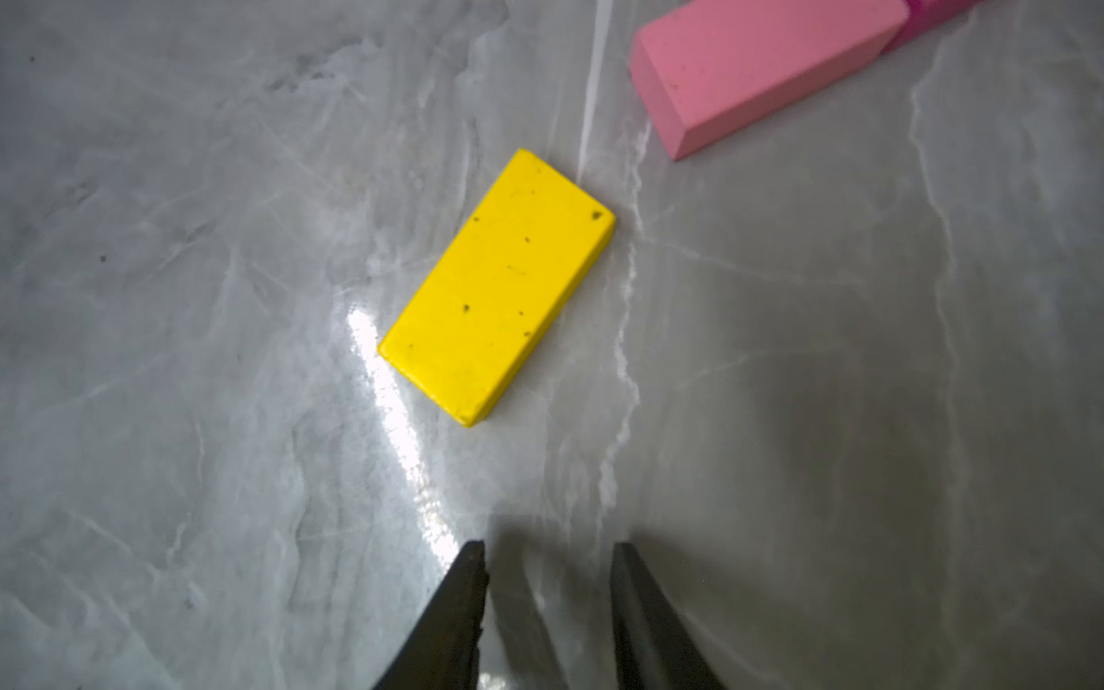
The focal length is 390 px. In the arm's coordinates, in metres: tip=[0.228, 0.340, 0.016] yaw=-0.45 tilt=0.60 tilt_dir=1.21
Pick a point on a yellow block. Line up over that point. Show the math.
Yellow block: at (473, 322)
Spot straight below the gripper: (552, 554)
Error right in the picture ≈ -0.019 m
Error up in the picture ≈ 0.055 m
Picture right, in the arm's axes = (cos(yaw), sin(yaw)) = (cos(-0.45), sin(-0.45)) = (0.900, -0.435)
Picture up, in the arm's axes = (-sin(yaw), cos(yaw)) = (0.435, 0.900)
Move = error right * picture right + error up * picture up = -0.019 * (0.900, -0.435) + 0.055 * (0.435, 0.900) = (0.007, 0.058) m
Target = tip + move = (0.228, 0.340) + (0.007, 0.058) = (0.235, 0.398) m
Distance to move = sqrt(0.007^2 + 0.058^2) = 0.058 m
Already lined up (within 0.02 m)? 0.058 >= 0.02, so no
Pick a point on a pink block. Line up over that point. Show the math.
Pink block: at (730, 58)
Spot straight below the gripper: (552, 554)
Error right in the picture ≈ 0.044 m
Error up in the picture ≈ 0.116 m
Picture right, in the arm's axes = (cos(yaw), sin(yaw)) = (cos(-0.45), sin(-0.45)) = (0.900, -0.435)
Picture up, in the arm's axes = (-sin(yaw), cos(yaw)) = (0.435, 0.900)
Move = error right * picture right + error up * picture up = 0.044 * (0.900, -0.435) + 0.116 * (0.435, 0.900) = (0.090, 0.085) m
Target = tip + move = (0.228, 0.340) + (0.090, 0.085) = (0.318, 0.425) m
Distance to move = sqrt(0.090^2 + 0.085^2) = 0.124 m
Already lined up (within 0.02 m)? 0.124 >= 0.02, so no
